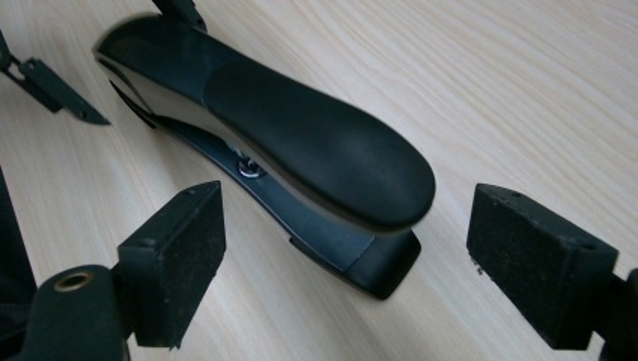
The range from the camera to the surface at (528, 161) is 204 mm.
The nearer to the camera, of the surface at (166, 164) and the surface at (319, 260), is the surface at (319, 260).
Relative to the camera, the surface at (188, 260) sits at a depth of 74 mm.
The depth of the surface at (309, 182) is 101 mm.
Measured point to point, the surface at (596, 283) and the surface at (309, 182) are 71 mm apart.
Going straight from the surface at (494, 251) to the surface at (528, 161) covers 149 mm.
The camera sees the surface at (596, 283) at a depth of 63 mm.
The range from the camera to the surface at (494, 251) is 86 mm.
